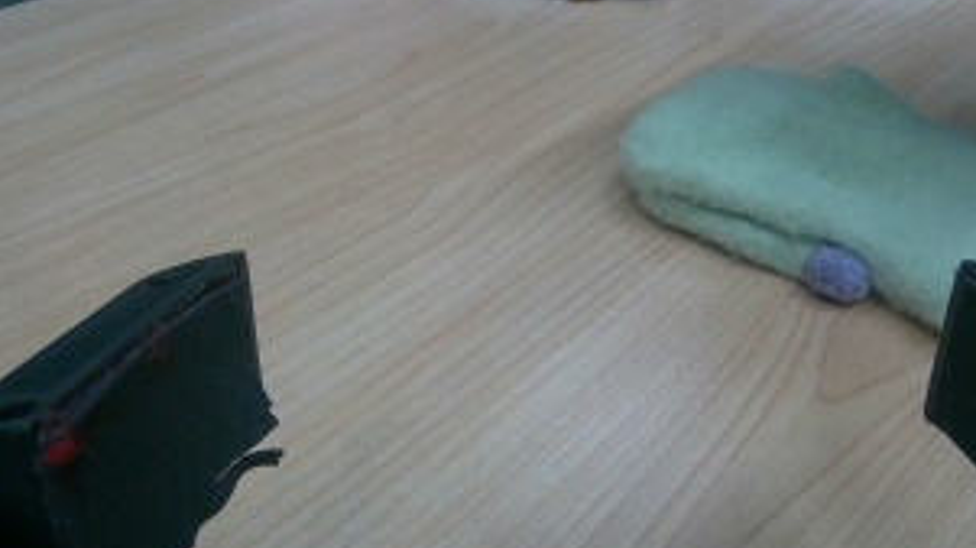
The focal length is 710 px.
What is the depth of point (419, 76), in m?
0.292
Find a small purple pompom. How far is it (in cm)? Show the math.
Pixel: (834, 274)
Endpoints: (807, 261), (868, 291)
Apparent size = √((868 − 807)² + (291 − 261)²) = 68 px
Physical size ≈ 1.6 cm
Depth = focal length × physical size / apparent size = 710 × 1.6 / 68 = 16.7 cm
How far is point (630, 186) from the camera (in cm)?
22.0
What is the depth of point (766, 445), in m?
0.145
